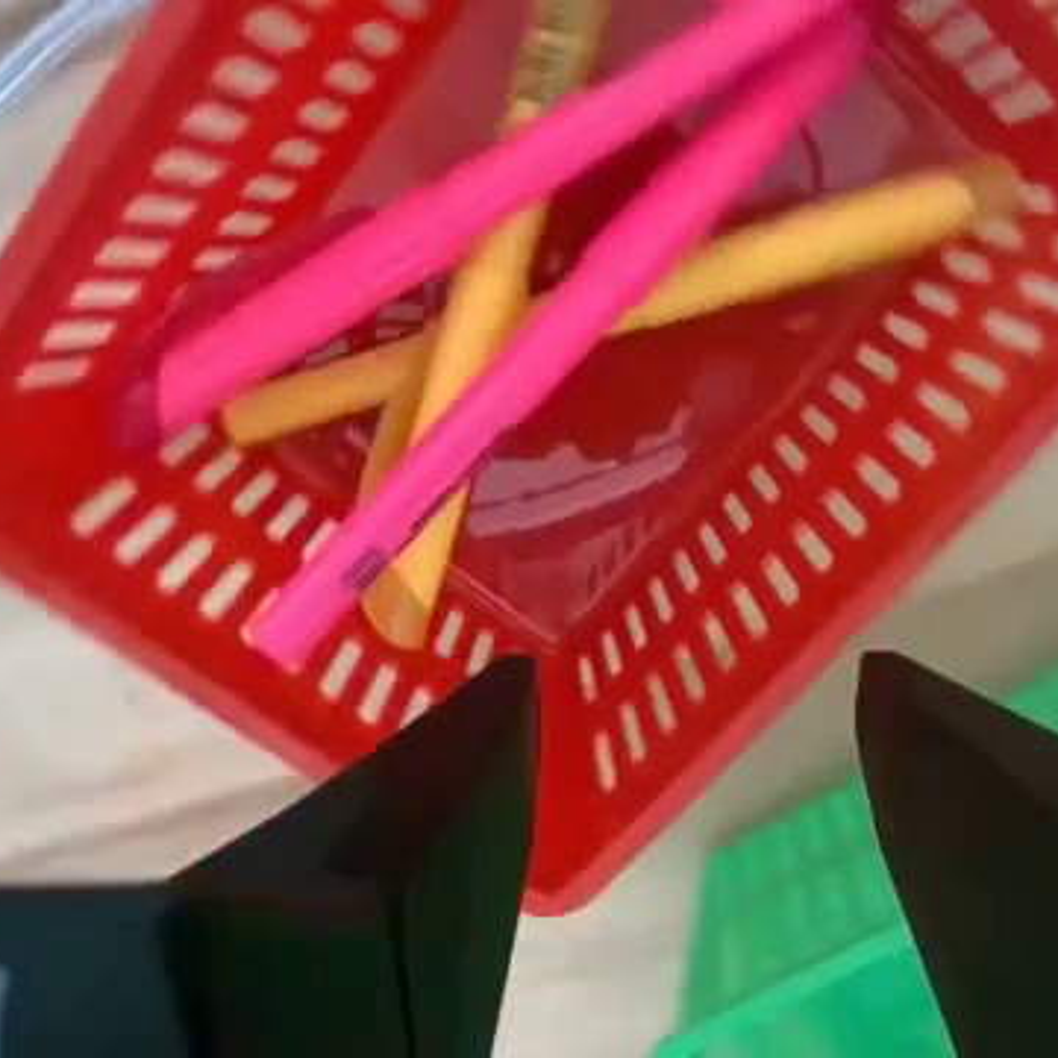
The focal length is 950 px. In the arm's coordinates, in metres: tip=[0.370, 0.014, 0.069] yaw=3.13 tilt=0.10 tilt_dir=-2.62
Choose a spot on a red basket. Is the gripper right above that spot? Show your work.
Red basket: at (771, 445)
Where the gripper would land: (637, 518)
Error right in the image ≈ 0.024 m
Error up in the image ≈ 0.015 m
Image right, in the arm's axes = (cos(yaw), sin(yaw)) = (cos(3.13), sin(3.13)) = (-1.000, 0.012)
Image up, in the arm's axes = (-sin(yaw), cos(yaw)) = (-0.012, -1.000)
Move = error right × image right + error up × image up = 0.024 × (-1.000, 0.012) + 0.015 × (-0.012, -1.000) = (-0.024, -0.015) m
New position = tip + move = (0.370, 0.014) + (-0.024, -0.015) = (0.346, -0.001) m
Length of the move = √((-0.024)² + (-0.015)²) = 0.028 m
Lined up (within 0.02 m)? 0.028 ≥ 0.02, so no
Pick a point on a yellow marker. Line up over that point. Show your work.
Yellow marker: at (856, 230)
Where the gripper would land: (637, 518)
Error right in the image ≈ 0.033 m
Error up in the image ≈ 0.052 m
Image right, in the arm's axes = (cos(yaw), sin(yaw)) = (cos(3.13), sin(3.13)) = (-1.000, 0.012)
Image up, in the arm's axes = (-sin(yaw), cos(yaw)) = (-0.012, -1.000)
Move = error right × image right + error up × image up = 0.033 × (-1.000, 0.012) + 0.052 × (-0.012, -1.000) = (-0.034, -0.052) m
New position = tip + move = (0.370, 0.014) + (-0.034, -0.052) = (0.336, -0.038) m
Length of the move = √((-0.034)² + (-0.052)²) = 0.062 m
Lined up already (within 0.02 m)? 0.062 ≥ 0.02, so no
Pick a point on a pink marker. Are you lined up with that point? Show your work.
Pink marker: at (407, 245)
Where the gripper would land: (637, 518)
Error right in the image ≈ -0.037 m
Error up in the image ≈ 0.051 m
Image right, in the arm's axes = (cos(yaw), sin(yaw)) = (cos(3.13), sin(3.13)) = (-1.000, 0.012)
Image up, in the arm's axes = (-sin(yaw), cos(yaw)) = (-0.012, -1.000)
Move = error right × image right + error up × image up = -0.037 × (-1.000, 0.012) + 0.051 × (-0.012, -1.000) = (0.036, -0.051) m
New position = tip + move = (0.370, 0.014) + (0.036, -0.051) = (0.406, -0.037) m
Length of the move = √(0.036² + (-0.051)²) = 0.062 m
Lined up (within 0.02 m)? 0.062 ≥ 0.02, so no
